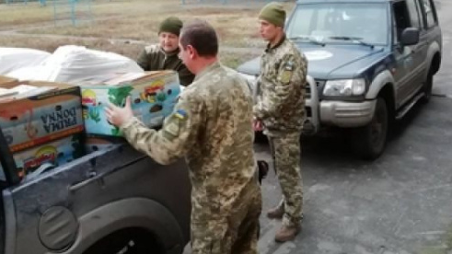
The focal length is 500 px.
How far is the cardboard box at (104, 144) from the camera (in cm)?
247.1
